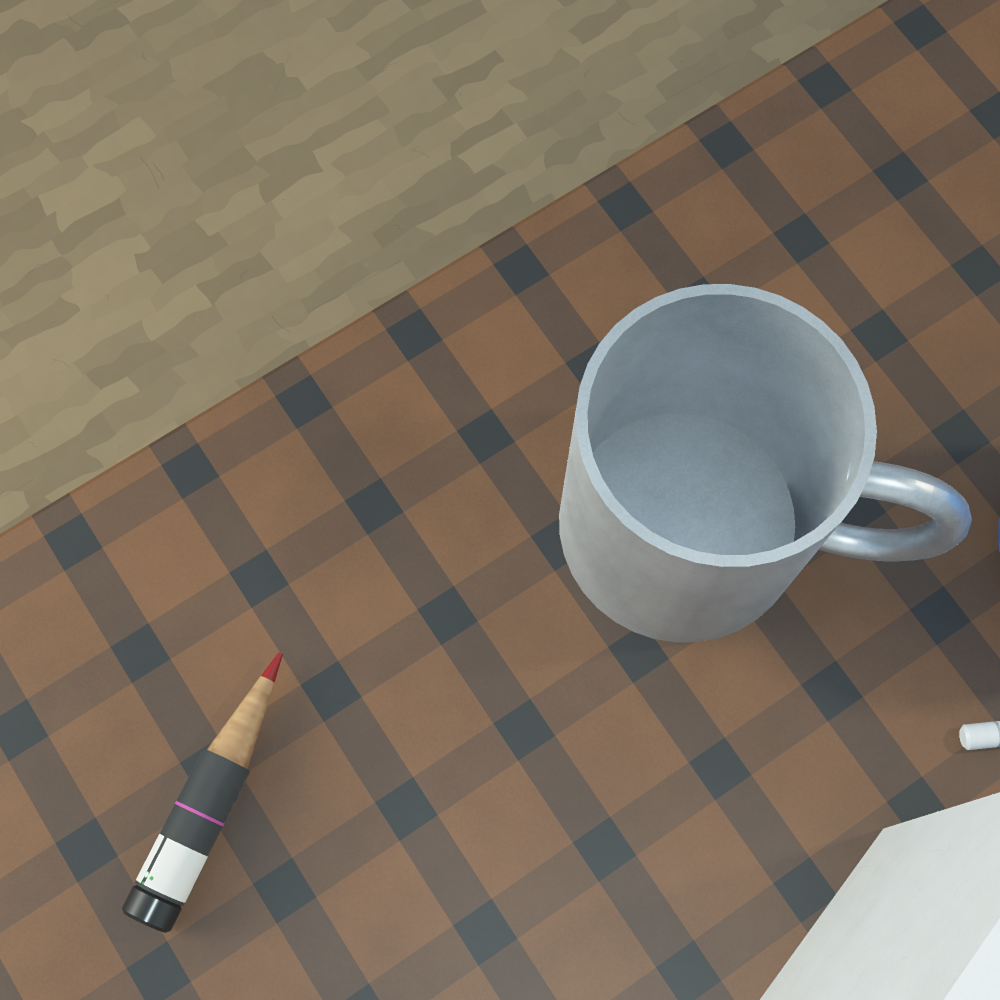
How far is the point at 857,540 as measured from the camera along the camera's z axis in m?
0.444

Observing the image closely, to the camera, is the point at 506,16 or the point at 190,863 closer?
the point at 190,863

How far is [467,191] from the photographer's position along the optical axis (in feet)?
4.549

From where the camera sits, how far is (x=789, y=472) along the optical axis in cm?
46.6

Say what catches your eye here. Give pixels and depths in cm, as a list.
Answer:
- mug (727,464): 47.5 cm

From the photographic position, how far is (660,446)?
1.565 feet

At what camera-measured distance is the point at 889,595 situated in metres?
0.467

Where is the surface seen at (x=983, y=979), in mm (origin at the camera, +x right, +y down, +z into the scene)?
(89, 88, 272)

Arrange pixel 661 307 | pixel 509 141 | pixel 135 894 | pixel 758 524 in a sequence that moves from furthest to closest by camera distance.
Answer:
pixel 509 141, pixel 758 524, pixel 135 894, pixel 661 307

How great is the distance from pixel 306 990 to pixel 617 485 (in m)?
0.180

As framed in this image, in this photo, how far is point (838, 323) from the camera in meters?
0.495

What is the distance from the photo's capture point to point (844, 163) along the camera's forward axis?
20.16 inches

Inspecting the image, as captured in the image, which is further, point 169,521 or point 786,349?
point 169,521

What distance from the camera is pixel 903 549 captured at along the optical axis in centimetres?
43.4

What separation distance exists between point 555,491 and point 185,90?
106.6 cm

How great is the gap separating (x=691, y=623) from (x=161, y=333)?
0.995 meters

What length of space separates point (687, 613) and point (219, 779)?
0.145 m

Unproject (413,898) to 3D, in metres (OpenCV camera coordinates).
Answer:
(-0.026, 0.118, 0.439)
